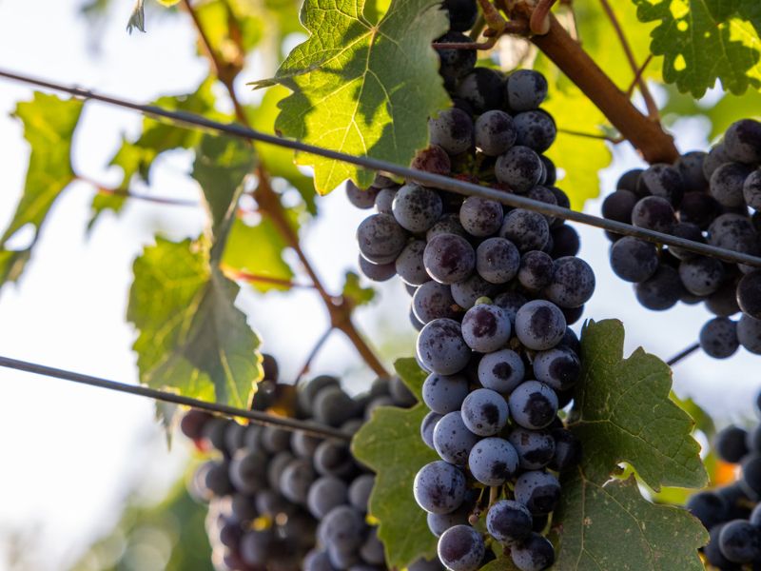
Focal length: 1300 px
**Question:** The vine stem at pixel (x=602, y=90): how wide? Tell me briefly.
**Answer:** Somewhere near 0.8cm.

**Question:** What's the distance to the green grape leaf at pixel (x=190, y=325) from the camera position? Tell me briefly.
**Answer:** About 44.9cm.

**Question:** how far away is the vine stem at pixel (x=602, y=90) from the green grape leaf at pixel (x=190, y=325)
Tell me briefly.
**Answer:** My estimate is 16.5cm.

